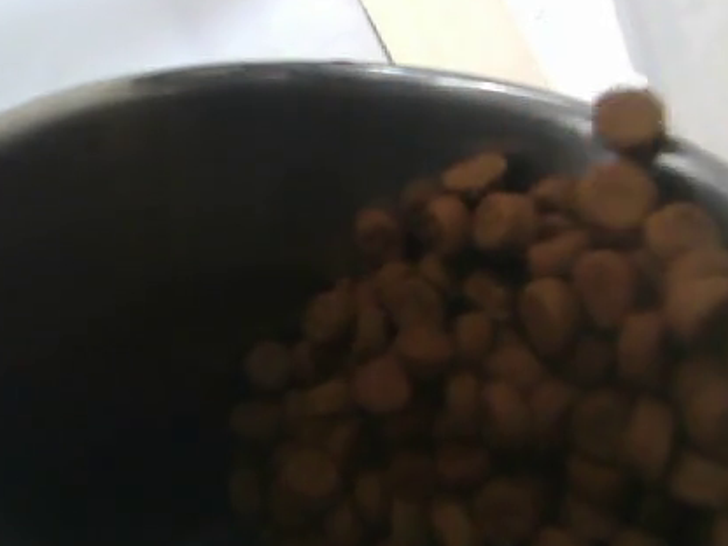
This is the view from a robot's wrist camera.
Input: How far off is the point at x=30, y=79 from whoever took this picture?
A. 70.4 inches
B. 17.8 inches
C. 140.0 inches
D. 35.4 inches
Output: B. 17.8 inches
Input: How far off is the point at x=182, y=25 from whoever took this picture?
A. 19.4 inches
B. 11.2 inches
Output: A. 19.4 inches
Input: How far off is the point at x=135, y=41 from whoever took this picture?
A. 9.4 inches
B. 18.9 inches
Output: B. 18.9 inches
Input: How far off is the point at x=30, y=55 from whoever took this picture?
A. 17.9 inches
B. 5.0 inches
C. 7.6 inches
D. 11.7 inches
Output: A. 17.9 inches
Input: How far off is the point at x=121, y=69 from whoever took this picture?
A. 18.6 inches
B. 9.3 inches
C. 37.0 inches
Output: A. 18.6 inches
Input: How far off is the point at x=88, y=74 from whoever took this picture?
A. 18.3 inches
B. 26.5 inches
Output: A. 18.3 inches
